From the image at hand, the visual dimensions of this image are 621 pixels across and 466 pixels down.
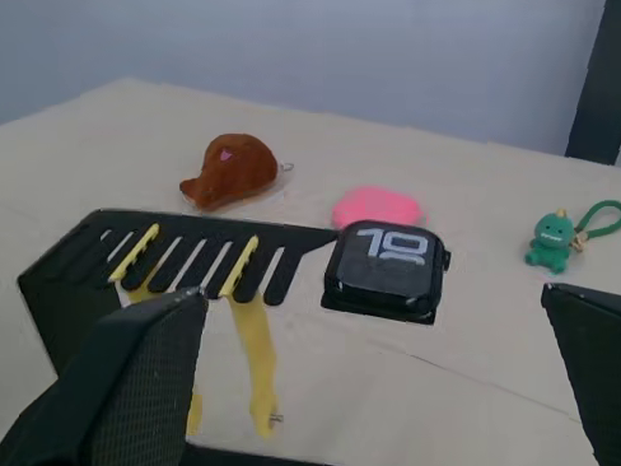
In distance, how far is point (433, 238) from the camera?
15.0cm

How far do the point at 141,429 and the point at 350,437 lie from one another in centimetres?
25.7

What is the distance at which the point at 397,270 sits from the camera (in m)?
0.139

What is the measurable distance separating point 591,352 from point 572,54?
789mm

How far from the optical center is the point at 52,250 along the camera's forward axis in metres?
0.193

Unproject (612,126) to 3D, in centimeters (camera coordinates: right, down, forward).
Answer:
(43.4, -15.3, 70.6)

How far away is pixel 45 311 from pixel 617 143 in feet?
2.529

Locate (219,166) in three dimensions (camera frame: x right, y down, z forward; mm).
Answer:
(-96, -70, 539)

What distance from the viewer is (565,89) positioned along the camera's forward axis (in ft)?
2.499

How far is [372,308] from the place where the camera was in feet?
0.439

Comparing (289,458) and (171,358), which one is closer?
(171,358)

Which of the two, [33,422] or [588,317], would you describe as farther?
[588,317]

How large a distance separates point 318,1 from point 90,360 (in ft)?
2.950

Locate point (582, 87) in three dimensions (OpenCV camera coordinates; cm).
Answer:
(41.2, -22.1, 75.0)

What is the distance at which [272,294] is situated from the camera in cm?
16.3

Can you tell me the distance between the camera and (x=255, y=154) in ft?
1.821

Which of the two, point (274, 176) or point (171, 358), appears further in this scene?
point (274, 176)

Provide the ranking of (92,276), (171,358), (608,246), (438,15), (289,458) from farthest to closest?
(438,15)
(608,246)
(289,458)
(92,276)
(171,358)

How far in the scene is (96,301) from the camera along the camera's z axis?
0.601 ft

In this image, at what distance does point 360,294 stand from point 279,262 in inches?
1.87

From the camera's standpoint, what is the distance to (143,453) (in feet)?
0.230

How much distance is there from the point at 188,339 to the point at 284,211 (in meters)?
0.436

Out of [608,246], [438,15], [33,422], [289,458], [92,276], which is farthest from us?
[438,15]
